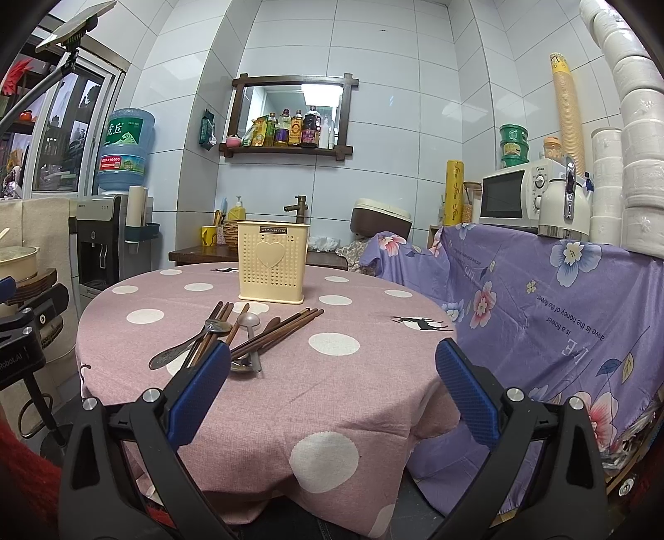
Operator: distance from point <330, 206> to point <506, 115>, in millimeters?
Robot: 1132 millimeters.
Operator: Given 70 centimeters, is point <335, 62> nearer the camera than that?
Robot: No.
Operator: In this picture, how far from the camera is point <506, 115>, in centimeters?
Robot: 92 centimeters.
